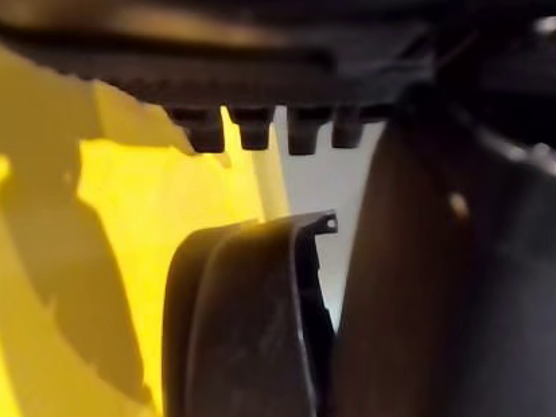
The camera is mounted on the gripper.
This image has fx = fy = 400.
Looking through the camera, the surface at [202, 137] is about 10.4 cm away.
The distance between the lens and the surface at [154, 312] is 11.3 cm.
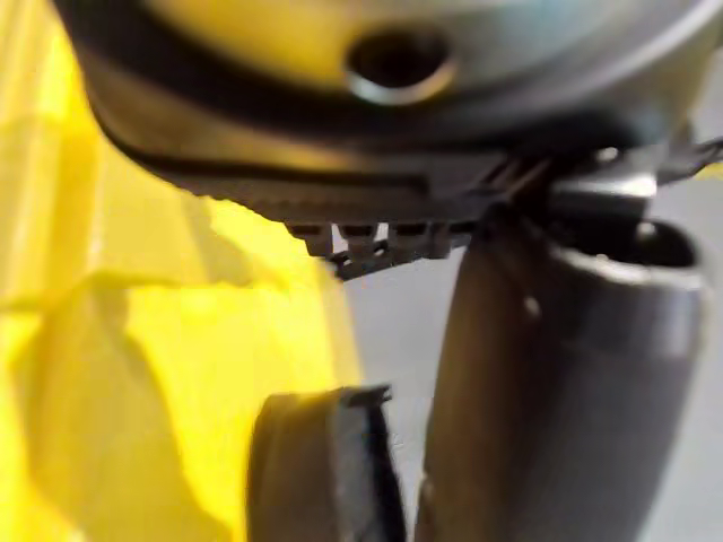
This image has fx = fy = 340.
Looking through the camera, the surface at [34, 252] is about 7.6 cm away.
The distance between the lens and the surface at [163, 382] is 10.5 cm.
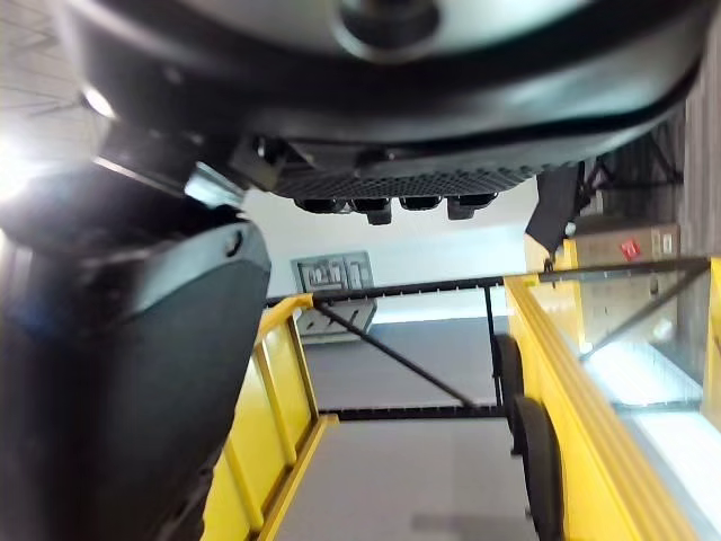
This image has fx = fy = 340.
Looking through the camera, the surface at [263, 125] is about 5.1 cm away.
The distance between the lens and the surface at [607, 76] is 4.5 cm.
